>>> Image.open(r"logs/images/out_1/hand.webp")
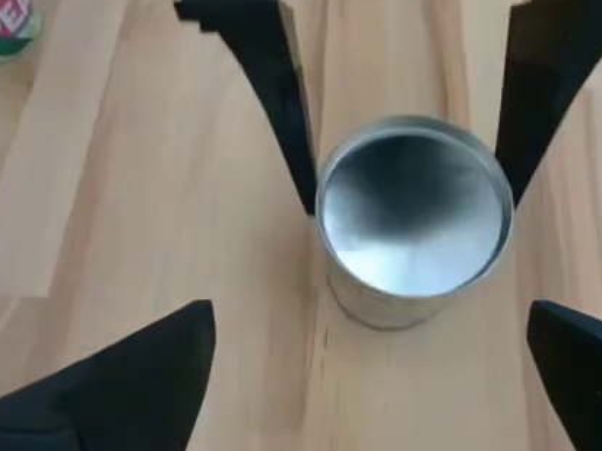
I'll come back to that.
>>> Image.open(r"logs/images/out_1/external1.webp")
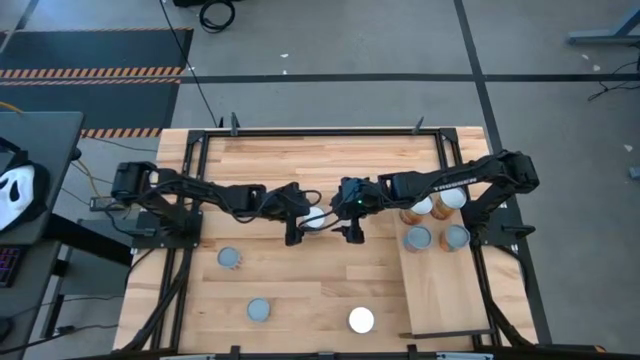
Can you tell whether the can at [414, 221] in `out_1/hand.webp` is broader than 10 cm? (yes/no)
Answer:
no
